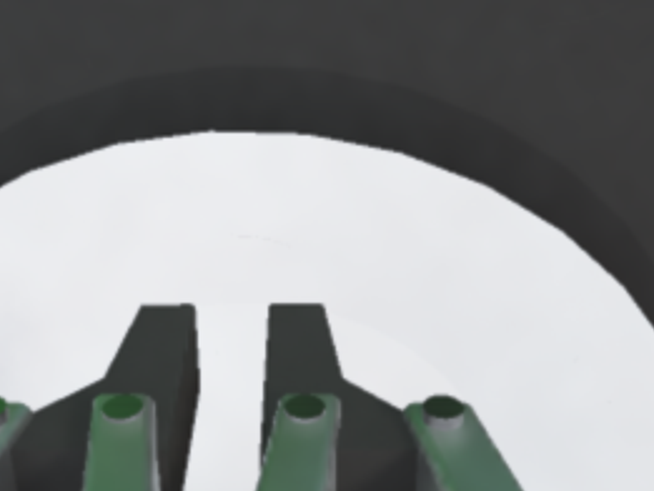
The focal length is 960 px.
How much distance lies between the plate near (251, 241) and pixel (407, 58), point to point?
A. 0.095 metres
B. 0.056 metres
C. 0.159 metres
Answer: B. 0.056 metres
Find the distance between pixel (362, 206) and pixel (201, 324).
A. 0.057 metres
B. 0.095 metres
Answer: A. 0.057 metres
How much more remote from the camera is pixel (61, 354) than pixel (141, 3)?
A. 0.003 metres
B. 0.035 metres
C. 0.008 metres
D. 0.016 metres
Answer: B. 0.035 metres
